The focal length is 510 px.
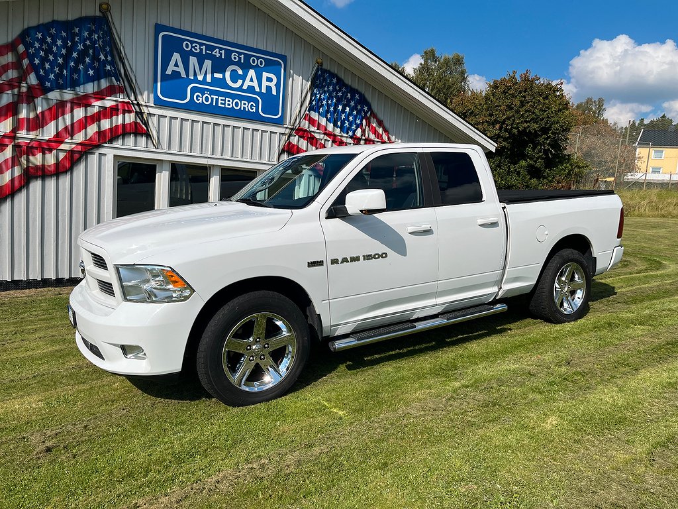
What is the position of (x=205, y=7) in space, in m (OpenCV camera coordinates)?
(-2.20, -4.07, 8.38)

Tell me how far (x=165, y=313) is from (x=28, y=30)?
5878 millimetres

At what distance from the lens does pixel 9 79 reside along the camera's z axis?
6.99 meters

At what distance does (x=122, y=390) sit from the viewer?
4219 millimetres

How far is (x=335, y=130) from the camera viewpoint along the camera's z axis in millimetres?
10281

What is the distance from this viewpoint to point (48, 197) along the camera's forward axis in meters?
7.50

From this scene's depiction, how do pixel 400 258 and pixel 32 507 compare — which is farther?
pixel 400 258

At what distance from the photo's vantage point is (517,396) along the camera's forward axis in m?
4.05

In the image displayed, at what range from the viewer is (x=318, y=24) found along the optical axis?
9.00 meters

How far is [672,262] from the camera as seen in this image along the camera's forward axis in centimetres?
1018

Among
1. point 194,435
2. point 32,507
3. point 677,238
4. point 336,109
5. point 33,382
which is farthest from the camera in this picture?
point 677,238

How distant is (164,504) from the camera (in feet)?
9.14

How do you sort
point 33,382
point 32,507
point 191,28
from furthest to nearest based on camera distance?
point 191,28, point 33,382, point 32,507

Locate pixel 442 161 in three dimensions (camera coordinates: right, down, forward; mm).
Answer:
(1042, -935, 5102)

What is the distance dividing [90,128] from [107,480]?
616cm

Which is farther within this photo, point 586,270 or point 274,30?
point 274,30

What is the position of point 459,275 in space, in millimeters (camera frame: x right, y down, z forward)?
(1180, 205, 4984)

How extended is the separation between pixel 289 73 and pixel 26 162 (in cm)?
464

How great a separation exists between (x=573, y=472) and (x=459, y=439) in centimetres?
70

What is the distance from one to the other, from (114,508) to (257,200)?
9.19ft

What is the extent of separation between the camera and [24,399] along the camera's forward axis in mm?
4035

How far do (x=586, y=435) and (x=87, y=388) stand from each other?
388 centimetres

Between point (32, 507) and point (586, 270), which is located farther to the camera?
point (586, 270)
